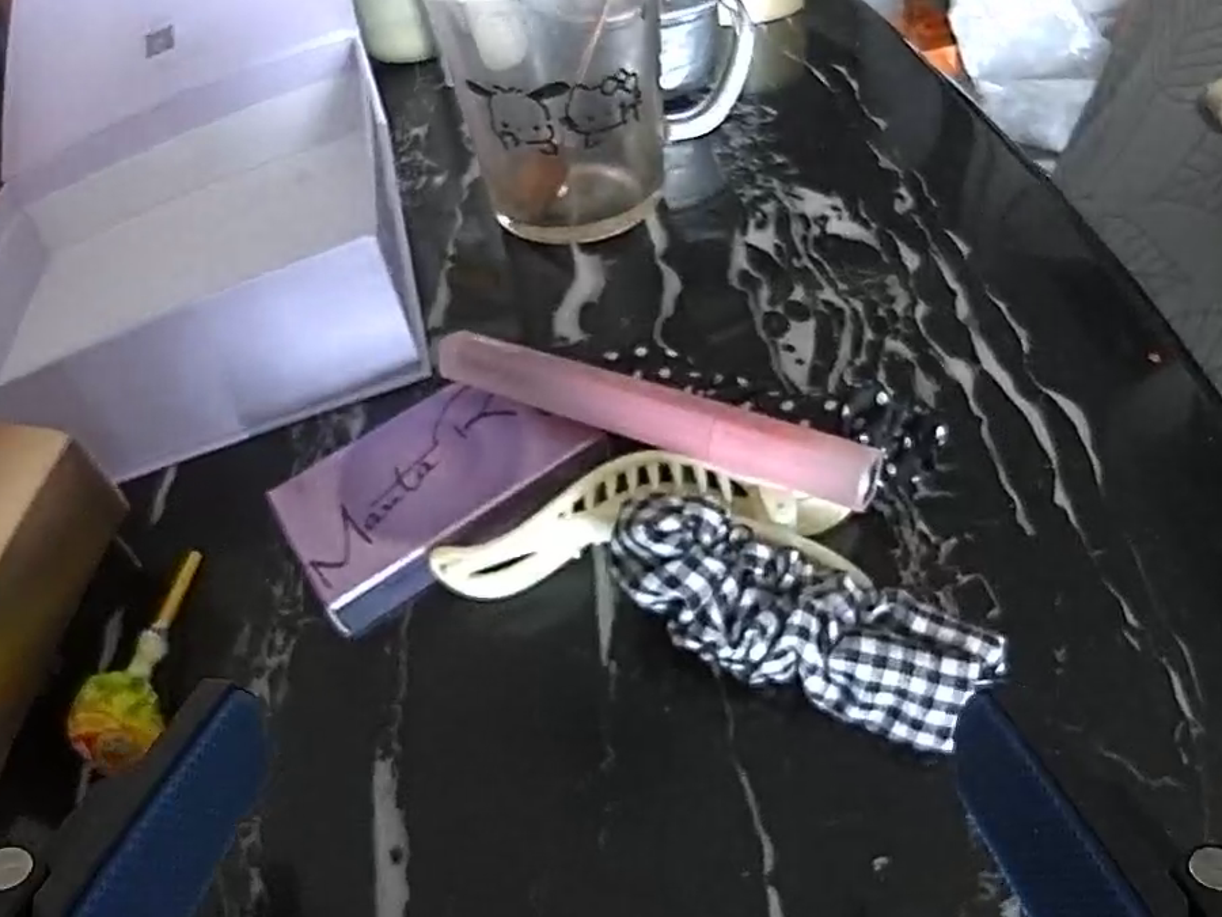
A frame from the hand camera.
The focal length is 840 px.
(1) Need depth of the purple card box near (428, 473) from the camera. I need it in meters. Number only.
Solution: 0.229
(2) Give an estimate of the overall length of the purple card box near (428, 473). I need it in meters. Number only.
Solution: 0.079
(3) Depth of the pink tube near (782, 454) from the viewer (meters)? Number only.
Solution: 0.192
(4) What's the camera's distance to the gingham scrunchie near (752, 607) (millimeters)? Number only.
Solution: 177
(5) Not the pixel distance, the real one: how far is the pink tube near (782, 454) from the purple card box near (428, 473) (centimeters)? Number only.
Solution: 9.8
